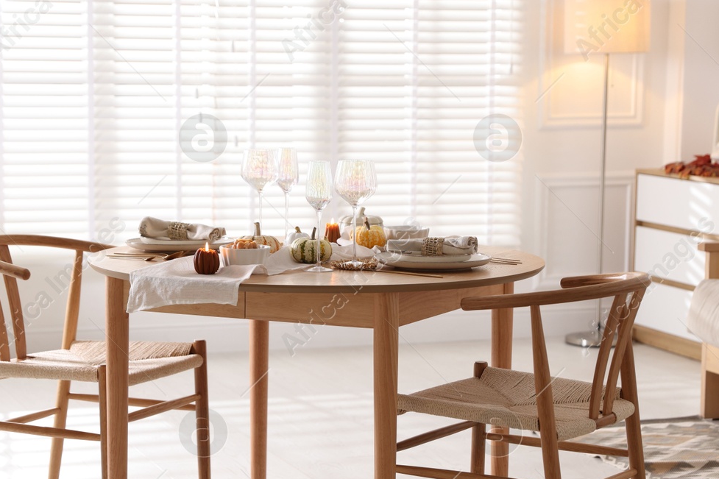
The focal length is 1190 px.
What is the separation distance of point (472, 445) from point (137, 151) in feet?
9.60

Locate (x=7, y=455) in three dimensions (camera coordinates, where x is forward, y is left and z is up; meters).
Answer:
(3.72, 1.11, -0.68)

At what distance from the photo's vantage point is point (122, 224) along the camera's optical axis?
5226 millimetres

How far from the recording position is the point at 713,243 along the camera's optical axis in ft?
13.8

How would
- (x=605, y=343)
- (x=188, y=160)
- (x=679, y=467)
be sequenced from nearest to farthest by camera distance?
(x=605, y=343) → (x=679, y=467) → (x=188, y=160)

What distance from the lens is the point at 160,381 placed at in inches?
185

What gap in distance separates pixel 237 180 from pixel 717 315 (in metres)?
2.27

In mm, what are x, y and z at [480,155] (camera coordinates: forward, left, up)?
(5665, -578, 398)

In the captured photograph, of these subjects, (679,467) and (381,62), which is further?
(381,62)

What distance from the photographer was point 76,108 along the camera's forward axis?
5154mm

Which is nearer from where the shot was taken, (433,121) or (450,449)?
(450,449)

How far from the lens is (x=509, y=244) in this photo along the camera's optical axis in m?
5.74

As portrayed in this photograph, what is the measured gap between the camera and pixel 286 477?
3503 millimetres

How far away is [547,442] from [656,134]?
3.76 meters

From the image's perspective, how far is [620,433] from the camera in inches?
157

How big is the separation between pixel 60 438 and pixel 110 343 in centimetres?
46

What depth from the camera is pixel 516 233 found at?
5.76m

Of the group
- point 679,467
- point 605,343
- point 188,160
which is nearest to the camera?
point 605,343

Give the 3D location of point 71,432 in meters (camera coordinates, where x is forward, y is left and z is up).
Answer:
(2.81, 0.69, -0.46)

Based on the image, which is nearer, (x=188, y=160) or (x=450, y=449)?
(x=450, y=449)

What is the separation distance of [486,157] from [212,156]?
51.7 inches

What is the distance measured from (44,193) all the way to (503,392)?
3.05 meters

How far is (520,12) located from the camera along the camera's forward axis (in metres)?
5.65
